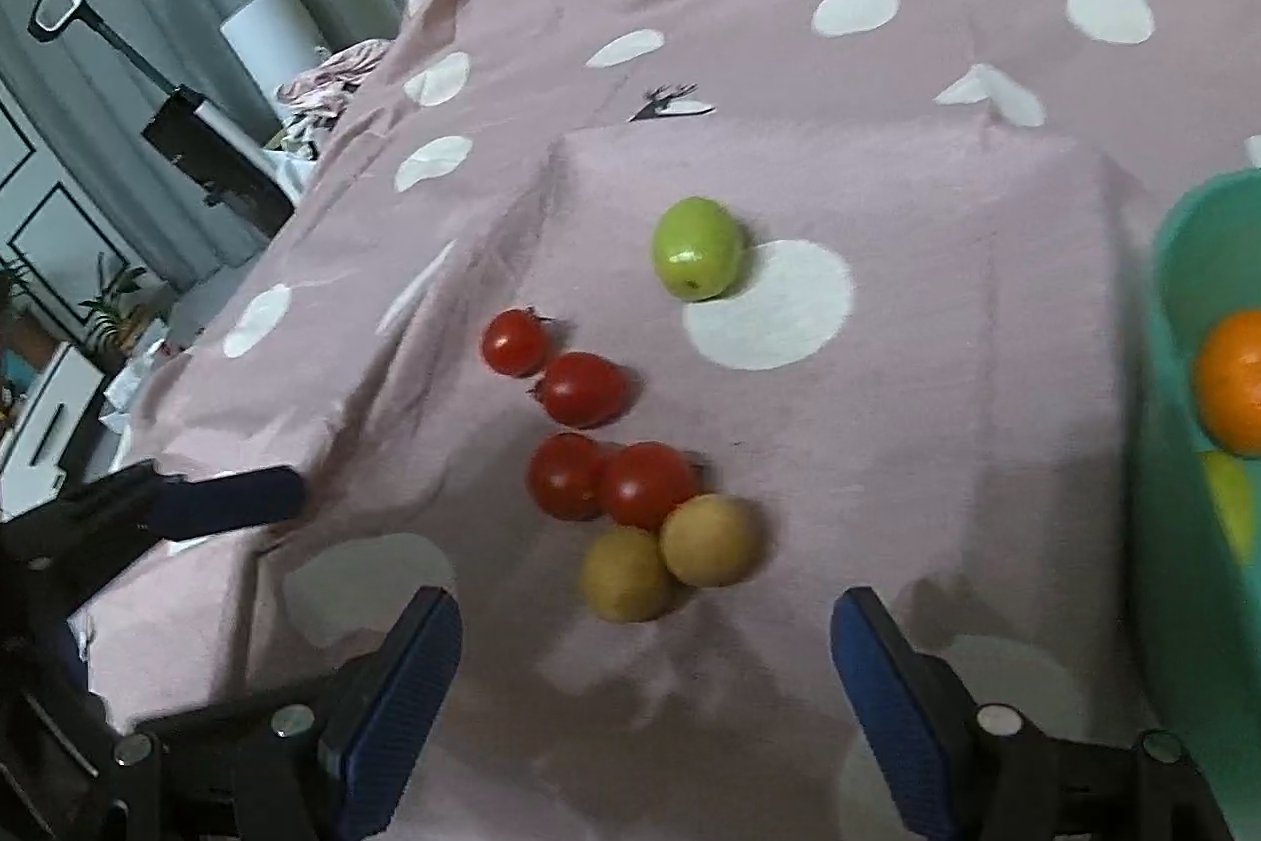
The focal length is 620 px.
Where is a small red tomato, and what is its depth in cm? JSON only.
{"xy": [648, 481], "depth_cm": 18.1}
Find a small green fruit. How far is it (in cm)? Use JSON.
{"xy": [698, 246], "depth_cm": 23.0}
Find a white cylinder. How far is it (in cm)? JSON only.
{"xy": [271, 34], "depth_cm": 78.7}
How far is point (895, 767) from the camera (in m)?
0.078
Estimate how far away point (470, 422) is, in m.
0.254
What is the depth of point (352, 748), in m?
0.066
